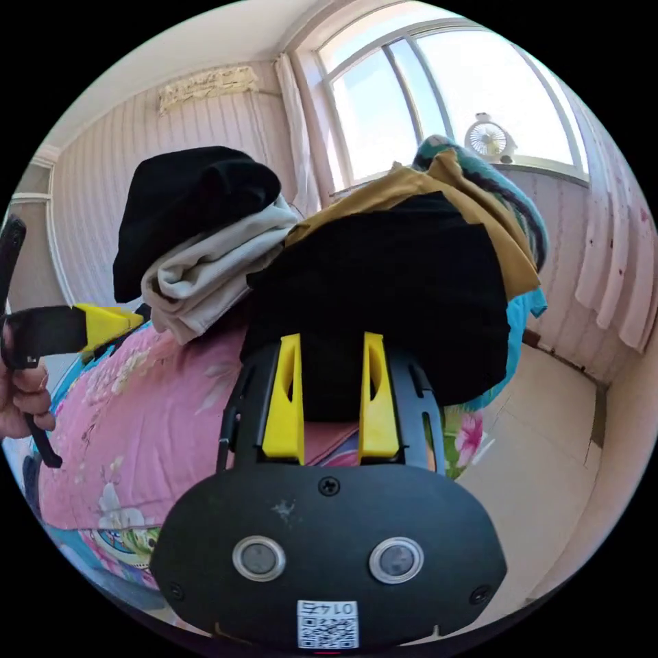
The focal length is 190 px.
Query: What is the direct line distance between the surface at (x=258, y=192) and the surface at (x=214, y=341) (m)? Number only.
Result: 0.266
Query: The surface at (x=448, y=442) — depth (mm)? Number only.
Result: 161
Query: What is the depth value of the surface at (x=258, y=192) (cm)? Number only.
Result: 19.5
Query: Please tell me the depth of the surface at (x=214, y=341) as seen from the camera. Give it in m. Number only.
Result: 0.328
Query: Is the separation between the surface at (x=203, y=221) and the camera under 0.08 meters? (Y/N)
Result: N
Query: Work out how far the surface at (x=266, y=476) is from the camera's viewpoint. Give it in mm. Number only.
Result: 45
